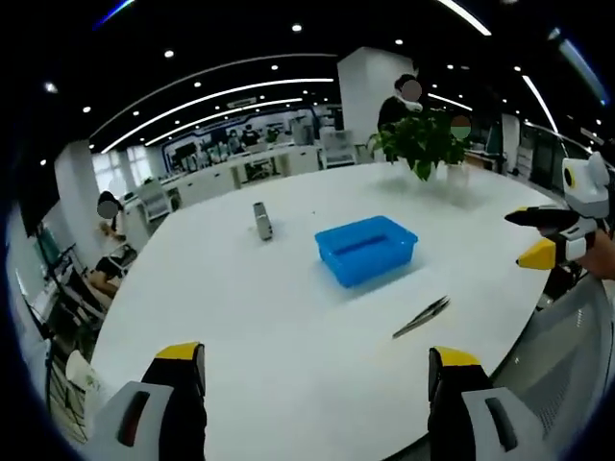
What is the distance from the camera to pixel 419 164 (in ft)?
2.009

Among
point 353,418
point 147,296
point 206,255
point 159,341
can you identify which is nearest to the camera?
point 353,418

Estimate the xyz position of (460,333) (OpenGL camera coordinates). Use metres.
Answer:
(0.205, -0.121, -0.222)

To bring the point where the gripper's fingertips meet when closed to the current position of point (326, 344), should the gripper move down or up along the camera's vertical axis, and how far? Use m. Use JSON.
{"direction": "down", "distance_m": 0.068}

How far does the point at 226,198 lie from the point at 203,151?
504.8 cm

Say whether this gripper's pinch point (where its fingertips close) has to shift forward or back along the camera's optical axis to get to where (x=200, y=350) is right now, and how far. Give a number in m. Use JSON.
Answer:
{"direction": "back", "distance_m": 0.029}

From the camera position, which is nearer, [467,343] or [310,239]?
[467,343]

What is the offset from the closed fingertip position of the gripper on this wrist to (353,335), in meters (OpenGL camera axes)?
(0.043, -0.059, -0.142)

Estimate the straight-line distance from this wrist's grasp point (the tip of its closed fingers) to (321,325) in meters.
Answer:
0.172

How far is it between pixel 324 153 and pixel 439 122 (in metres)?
2.368

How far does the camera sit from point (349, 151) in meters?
2.729

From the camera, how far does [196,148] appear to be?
425.1cm

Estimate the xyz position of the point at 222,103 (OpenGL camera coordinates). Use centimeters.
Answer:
(-263.2, 400.8, -399.5)

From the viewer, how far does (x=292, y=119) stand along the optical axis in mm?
4825

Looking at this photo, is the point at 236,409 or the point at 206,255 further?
the point at 206,255

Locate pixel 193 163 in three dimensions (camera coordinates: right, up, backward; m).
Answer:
(-3.427, 2.359, -4.417)

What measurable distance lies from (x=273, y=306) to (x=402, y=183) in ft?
2.450

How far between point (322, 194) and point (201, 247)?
0.467 m

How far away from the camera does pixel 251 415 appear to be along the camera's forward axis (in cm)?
17.0

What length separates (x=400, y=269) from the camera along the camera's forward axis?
357 mm

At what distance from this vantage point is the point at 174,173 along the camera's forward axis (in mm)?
4384

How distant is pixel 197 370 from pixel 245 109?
6087 millimetres

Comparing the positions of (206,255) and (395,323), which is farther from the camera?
(206,255)

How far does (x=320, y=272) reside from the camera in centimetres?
37.8

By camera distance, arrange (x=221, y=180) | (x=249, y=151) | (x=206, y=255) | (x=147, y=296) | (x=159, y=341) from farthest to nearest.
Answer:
(x=249, y=151)
(x=221, y=180)
(x=206, y=255)
(x=147, y=296)
(x=159, y=341)

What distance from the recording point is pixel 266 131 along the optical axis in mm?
4697

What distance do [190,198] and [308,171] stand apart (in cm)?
167.4
